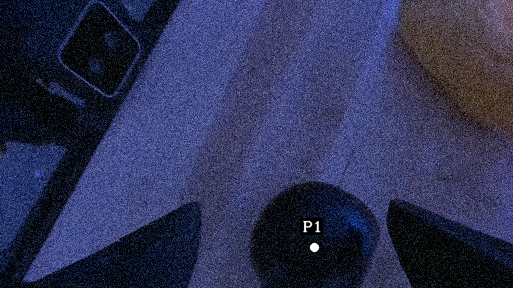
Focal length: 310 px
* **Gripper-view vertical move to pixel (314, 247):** down
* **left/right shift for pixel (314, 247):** right: 0.2 in
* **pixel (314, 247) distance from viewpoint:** 4.4 in
